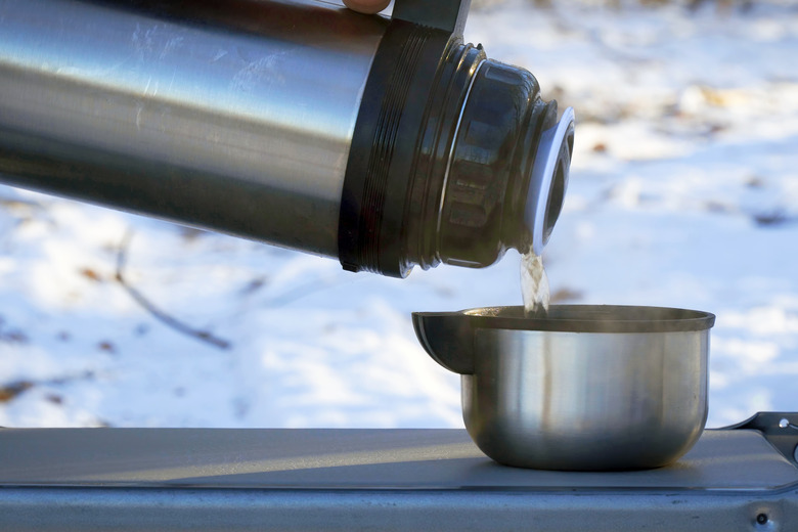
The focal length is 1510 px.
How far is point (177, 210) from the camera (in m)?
0.609
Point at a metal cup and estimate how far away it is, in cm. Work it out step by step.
Location: (577, 383)
Edges: (428, 352), (706, 395)
Span in the image = √((706 - 428)² + (395 - 352)²) = 281 px
Physical span ≈ 11.2 cm
Depth = focal length · physical span / span in the image = 1510 · 11.2 / 281 = 60.2 cm
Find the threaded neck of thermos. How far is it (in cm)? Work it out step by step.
Location: (445, 159)
Edges: (404, 275), (478, 46)
Span in the image = √((478 - 404)² + (275 - 46)²) = 241 px
Physical span ≈ 9.1 cm
Depth = focal length · physical span / span in the image = 1510 · 9.1 / 241 = 57.0 cm
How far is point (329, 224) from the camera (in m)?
0.592
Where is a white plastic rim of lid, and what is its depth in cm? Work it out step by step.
Location: (546, 174)
Edges: (532, 250), (566, 108)
Span in the image = √((566 - 532)² + (250 - 108)²) = 146 px
Physical span ≈ 5.4 cm
Depth = focal length · physical span / span in the image = 1510 · 5.4 / 146 = 55.8 cm
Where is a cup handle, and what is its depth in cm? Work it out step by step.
Location: (447, 339)
Edges: (422, 312), (473, 372)
Span in the image = √((473 - 422)² + (372 - 312)²) = 79 px
Physical span ≈ 3.2 cm
Depth = focal length · physical span / span in the image = 1510 · 3.2 / 79 = 61.2 cm
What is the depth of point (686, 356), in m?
0.604
